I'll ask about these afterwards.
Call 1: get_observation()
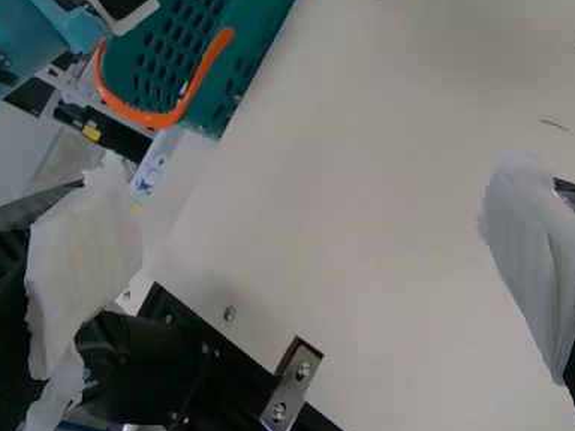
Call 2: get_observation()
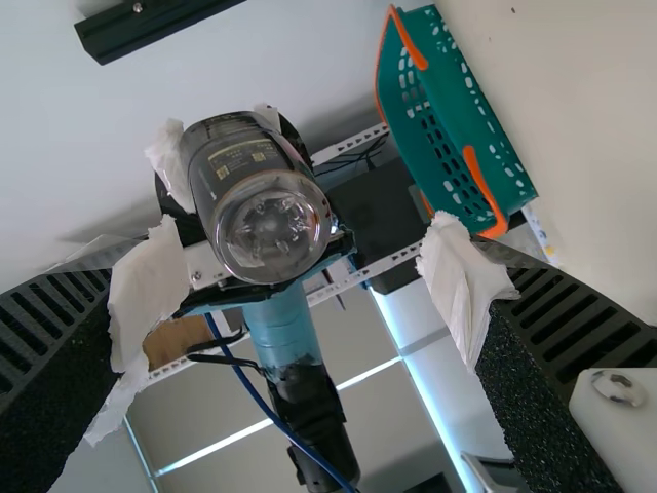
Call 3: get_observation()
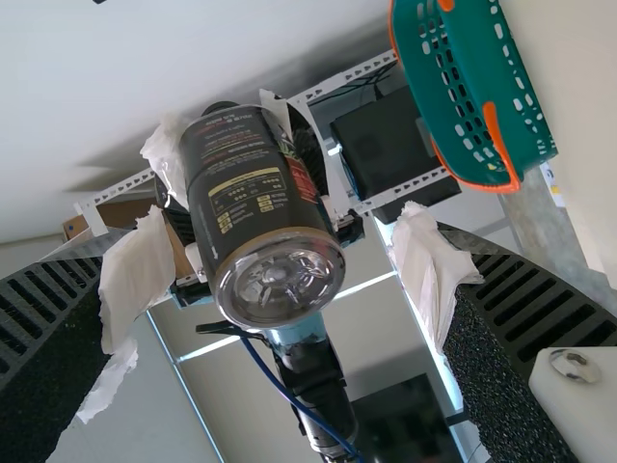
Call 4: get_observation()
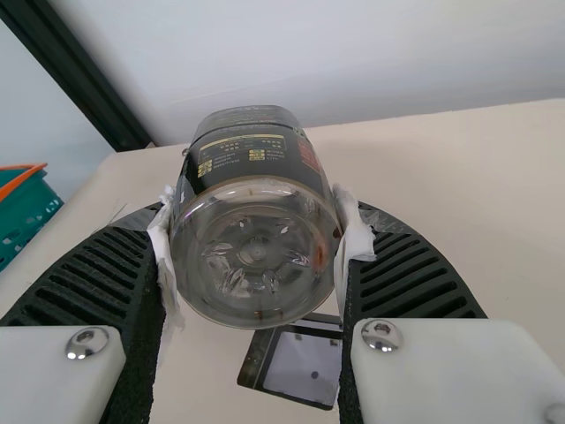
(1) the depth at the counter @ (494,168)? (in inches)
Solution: 9.3 in.
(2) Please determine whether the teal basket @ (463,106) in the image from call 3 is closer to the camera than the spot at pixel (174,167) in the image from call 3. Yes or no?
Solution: No.
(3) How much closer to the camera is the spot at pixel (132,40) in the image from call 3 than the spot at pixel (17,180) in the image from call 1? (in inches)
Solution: 76.3 in.
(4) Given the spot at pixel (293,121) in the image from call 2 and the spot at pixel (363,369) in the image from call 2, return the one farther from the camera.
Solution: The spot at pixel (363,369) in the image from call 2.
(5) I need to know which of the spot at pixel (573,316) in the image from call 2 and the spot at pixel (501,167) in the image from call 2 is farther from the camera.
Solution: The spot at pixel (501,167) in the image from call 2.
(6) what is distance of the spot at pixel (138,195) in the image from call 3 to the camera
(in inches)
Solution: 58.9 in.
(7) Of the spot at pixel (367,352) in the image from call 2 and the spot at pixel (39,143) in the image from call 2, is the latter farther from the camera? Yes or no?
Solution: No.
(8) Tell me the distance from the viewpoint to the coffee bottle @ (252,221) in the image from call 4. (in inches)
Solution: 4.1 in.
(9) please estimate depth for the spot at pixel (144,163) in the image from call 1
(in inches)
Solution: 51.8 in.
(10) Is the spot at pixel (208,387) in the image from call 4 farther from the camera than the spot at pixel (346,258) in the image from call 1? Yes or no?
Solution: No.
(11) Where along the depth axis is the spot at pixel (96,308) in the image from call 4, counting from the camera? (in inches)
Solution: 3.0 in.
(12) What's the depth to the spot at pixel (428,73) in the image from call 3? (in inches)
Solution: 27.8 in.
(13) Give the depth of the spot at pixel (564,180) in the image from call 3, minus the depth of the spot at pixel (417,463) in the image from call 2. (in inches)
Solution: -63.8 in.
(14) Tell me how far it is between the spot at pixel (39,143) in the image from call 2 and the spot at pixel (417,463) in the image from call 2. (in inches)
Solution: 95.2 in.
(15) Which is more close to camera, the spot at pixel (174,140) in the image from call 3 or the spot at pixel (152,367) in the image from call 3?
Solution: The spot at pixel (174,140) in the image from call 3.
